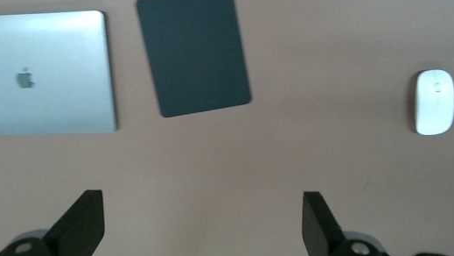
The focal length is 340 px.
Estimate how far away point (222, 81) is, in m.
0.58
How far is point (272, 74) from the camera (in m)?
0.58
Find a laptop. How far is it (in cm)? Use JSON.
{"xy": [22, 73], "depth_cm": 58.5}
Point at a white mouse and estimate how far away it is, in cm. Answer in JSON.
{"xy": [436, 96], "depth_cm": 55.0}
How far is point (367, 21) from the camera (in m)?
0.55
